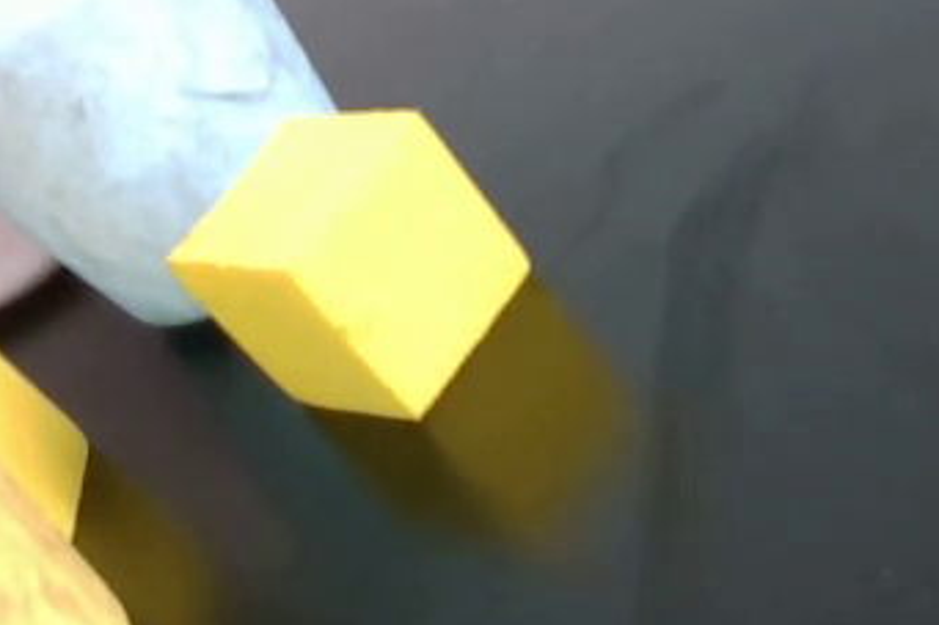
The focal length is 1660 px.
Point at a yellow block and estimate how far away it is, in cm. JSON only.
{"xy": [351, 262], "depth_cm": 22.5}
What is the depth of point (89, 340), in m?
0.313
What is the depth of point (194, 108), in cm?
27.6
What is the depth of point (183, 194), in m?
0.281
